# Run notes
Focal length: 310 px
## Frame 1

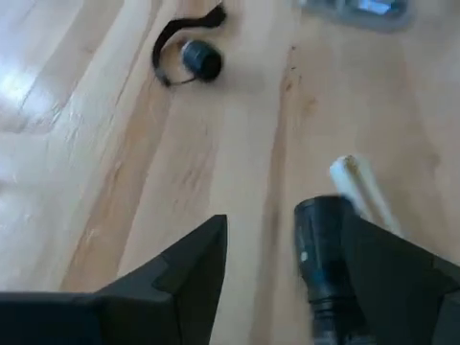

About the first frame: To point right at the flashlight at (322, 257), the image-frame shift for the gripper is down.
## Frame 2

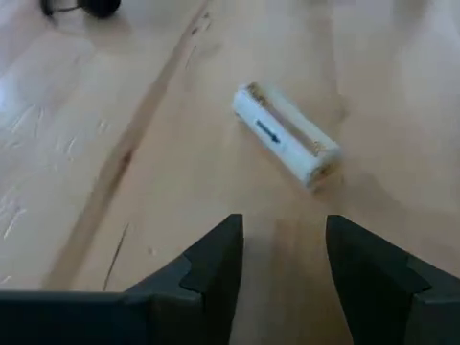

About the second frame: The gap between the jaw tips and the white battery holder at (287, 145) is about 0.032 metres.
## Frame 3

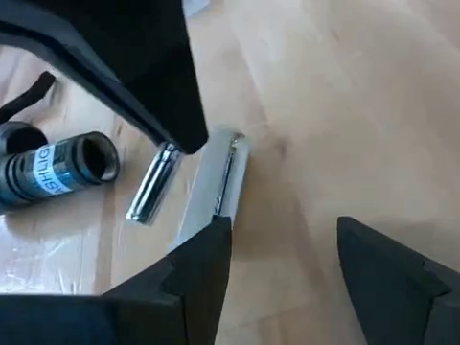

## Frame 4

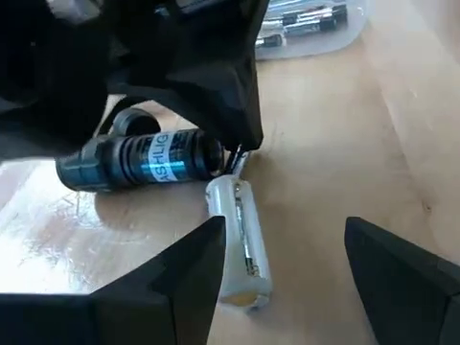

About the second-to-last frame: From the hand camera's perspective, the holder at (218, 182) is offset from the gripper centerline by 0.006 metres up.
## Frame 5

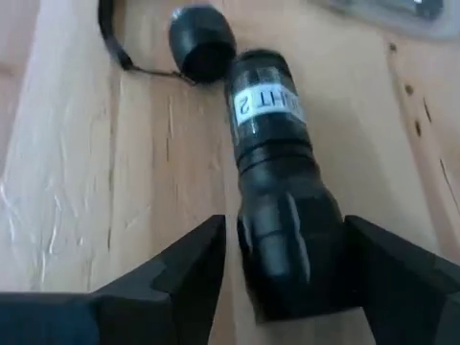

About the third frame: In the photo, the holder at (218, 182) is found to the left of the gripper.
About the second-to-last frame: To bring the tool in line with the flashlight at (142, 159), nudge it left.
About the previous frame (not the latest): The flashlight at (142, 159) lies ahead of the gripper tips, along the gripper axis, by 0.047 metres.
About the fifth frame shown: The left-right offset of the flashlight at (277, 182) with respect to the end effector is 0.003 metres left.
